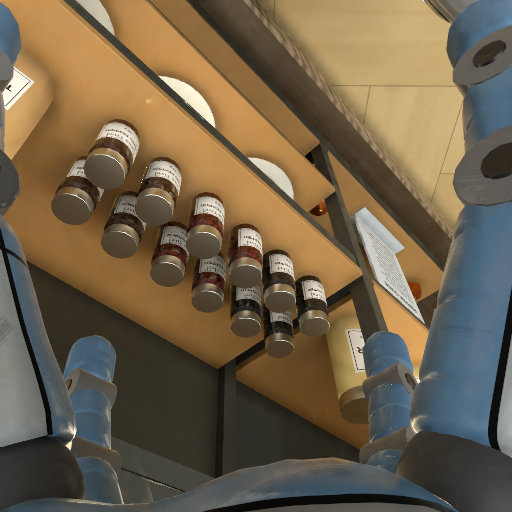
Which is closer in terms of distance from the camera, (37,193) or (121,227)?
(121,227)

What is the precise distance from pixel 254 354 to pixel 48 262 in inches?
17.21

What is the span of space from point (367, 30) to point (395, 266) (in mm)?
676

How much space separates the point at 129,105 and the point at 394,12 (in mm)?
969

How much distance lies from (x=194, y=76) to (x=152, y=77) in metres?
0.26

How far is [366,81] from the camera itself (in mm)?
1334

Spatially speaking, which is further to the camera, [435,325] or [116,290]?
[116,290]

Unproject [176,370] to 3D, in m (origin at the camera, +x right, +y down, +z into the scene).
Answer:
(-0.150, 0.216, 0.836)

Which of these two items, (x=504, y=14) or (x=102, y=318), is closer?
(x=504, y=14)

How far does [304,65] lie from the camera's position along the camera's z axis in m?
1.16

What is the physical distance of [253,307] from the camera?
2.324 feet

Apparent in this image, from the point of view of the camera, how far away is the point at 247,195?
0.66 m

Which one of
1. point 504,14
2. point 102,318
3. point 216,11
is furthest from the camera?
point 216,11

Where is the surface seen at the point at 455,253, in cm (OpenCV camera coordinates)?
(2.6, 0.0, 5.9)

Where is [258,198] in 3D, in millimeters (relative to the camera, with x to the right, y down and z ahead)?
(4, -86, 666)

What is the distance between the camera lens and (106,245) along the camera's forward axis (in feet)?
1.94

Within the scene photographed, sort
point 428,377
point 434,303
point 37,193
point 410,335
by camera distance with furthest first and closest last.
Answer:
point 434,303
point 410,335
point 37,193
point 428,377

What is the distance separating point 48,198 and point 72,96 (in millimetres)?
167

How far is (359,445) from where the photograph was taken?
1.16 m

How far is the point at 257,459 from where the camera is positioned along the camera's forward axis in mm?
862

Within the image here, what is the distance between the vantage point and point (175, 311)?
2.674 feet

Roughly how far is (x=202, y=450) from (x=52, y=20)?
678 millimetres

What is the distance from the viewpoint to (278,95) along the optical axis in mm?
1137
